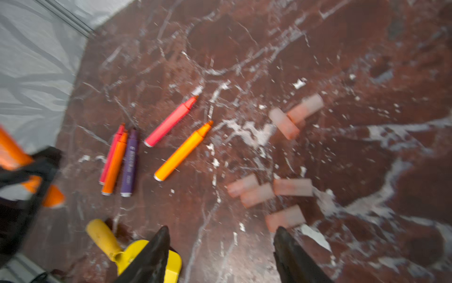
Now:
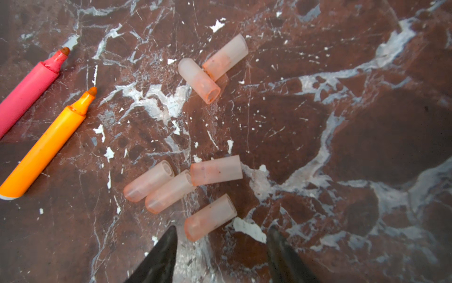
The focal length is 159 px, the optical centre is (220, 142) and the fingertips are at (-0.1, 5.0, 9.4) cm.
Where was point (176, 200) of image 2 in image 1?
[260, 202]
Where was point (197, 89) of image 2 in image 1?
[281, 129]
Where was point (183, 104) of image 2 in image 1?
[269, 137]
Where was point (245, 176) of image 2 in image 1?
[314, 195]
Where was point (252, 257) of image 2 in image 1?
[315, 256]
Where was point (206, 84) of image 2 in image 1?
[289, 126]
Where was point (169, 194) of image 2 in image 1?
[257, 197]
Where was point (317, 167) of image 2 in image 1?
[380, 200]
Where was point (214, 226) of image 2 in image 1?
[288, 226]
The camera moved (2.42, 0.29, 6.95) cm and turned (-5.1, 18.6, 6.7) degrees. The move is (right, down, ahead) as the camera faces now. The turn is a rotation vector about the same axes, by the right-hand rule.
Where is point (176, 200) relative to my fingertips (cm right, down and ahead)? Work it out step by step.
Match in image 1: (260, 202)
Lens distortion: small
Corrected for the turn = (260, 202) rotated by (5.1, -18.6, -6.7) degrees = (213, 183)
Disparity in x = 213 - 176 = 37 px
Pixels from centre = 213 - 220 = -7 px
Depth = (focal length × move right - pixels from centre × move ahead) / disparity = (159 × 2.42 - (-7) × 6.95) / 37 = (384.78 - (-48.65)) / 37 = 433.43 / 37 = 11.7 cm
Right of the camera ≈ -3.2 cm
Down from the camera ≈ 4.0 cm
From the fingertips = (right, down, depth) - fingertips = (-3.2, 4.0, 11.7) - (-0.1, 5.0, 9.4) = (-3.1, -1.0, 2.3) cm
Between the fingers? no
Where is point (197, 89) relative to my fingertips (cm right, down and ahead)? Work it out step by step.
Match in image 1: (281, 129)
Lens distortion: small
Corrected for the turn = (281, 129) rotated by (5.1, -18.6, -6.7) degrees = (225, 112)
Disparity in x = 225 - 197 = 28 px
Pixels from centre = 225 - 220 = 5 px
Depth = (focal length × move right - pixels from centre × move ahead) / disparity = (159 × 2.42 - 5 × 6.95) / 28 = (384.78 - 34.75) / 28 = 350.03 / 28 = 12.5 cm
Right of the camera ≈ -1.8 cm
Down from the camera ≈ -3.9 cm
From the fingertips = (right, down, depth) - fingertips = (-1.8, -3.9, 12.5) - (-0.1, 5.0, 9.4) = (-1.7, -8.9, 3.1) cm
Between the fingers? no
